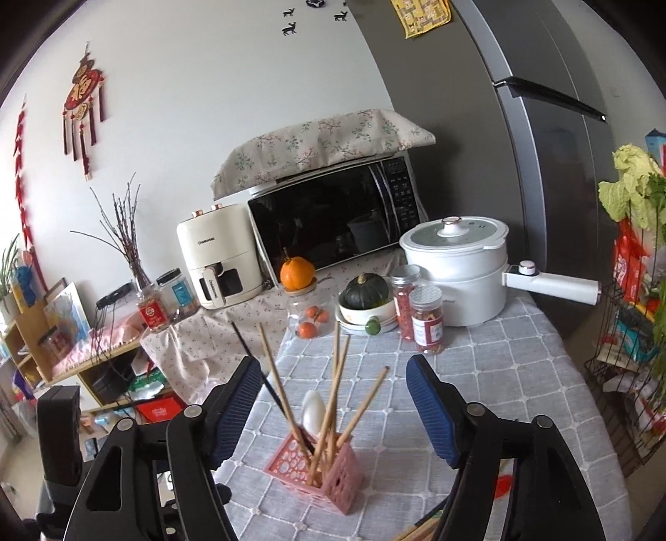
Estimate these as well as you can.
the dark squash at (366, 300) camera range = 53.6 cm
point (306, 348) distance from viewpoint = 57.6 cm
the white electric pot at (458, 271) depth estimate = 40.8 cm
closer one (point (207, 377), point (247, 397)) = point (247, 397)
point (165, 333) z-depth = 68.1 cm
